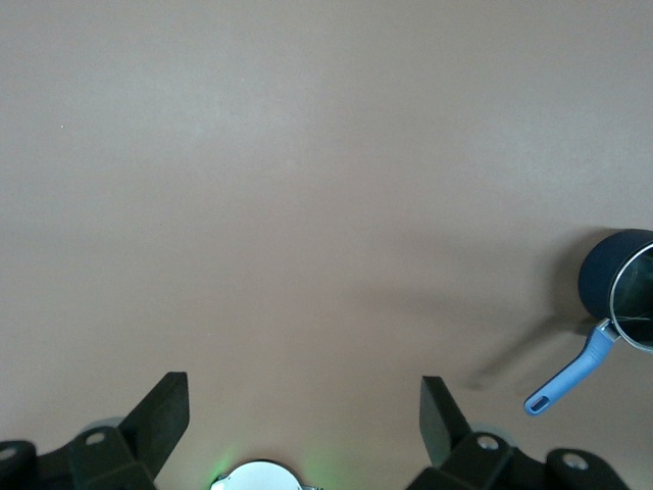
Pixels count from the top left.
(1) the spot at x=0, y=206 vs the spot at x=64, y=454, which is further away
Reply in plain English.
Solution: Probably the spot at x=0, y=206.
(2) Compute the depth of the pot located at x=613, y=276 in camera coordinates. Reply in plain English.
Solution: About 54.4 cm.
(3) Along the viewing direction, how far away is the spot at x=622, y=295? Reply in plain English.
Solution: That's 61.7 cm.
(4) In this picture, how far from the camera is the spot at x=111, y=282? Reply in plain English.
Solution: Depth: 64.5 cm.
